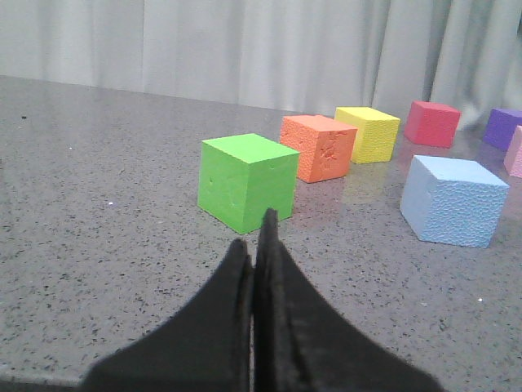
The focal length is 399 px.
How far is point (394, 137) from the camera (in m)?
0.534
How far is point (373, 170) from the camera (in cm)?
50.5
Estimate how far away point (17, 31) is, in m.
0.729
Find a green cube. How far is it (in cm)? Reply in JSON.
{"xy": [246, 180], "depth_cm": 30.3}
